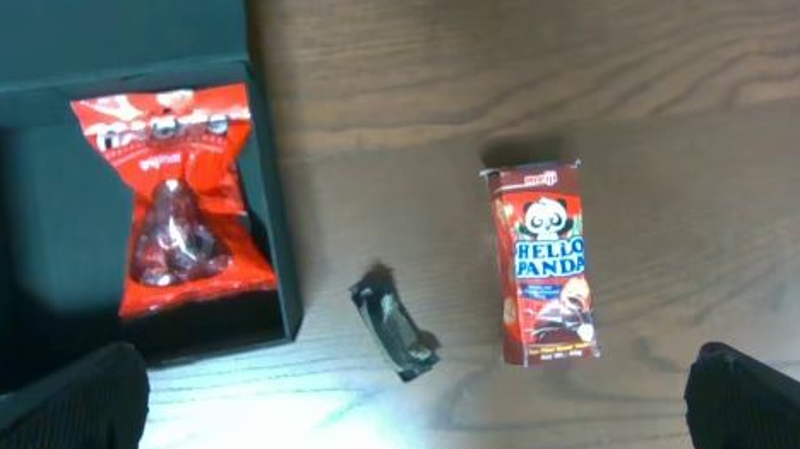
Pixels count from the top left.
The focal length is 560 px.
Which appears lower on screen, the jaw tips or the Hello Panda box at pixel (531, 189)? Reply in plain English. In the shot, the jaw tips appear lower than the Hello Panda box at pixel (531, 189).
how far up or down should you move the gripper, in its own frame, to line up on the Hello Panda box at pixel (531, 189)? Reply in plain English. The up/down move of the end effector in its own frame that lines it up with the Hello Panda box at pixel (531, 189) is 0.096 meters down.
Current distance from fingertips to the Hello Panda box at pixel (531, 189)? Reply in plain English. The fingertips are 0.315 meters from the Hello Panda box.
